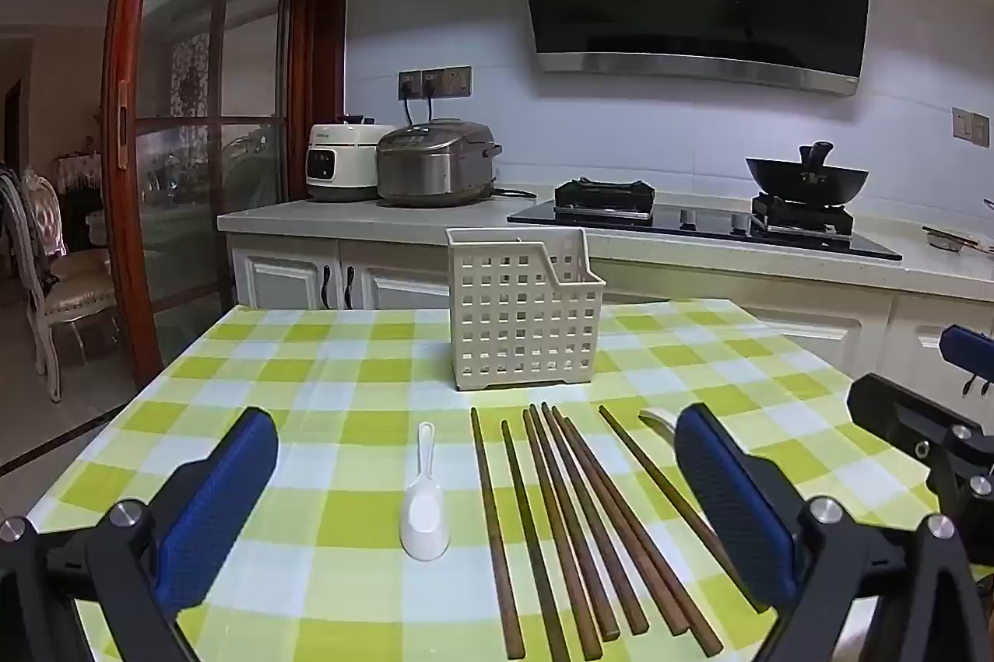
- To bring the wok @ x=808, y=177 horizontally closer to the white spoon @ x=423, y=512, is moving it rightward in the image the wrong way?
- Yes
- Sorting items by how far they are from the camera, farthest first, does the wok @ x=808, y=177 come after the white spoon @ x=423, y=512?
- No
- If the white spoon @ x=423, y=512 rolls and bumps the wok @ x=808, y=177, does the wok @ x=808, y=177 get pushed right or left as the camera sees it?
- Right
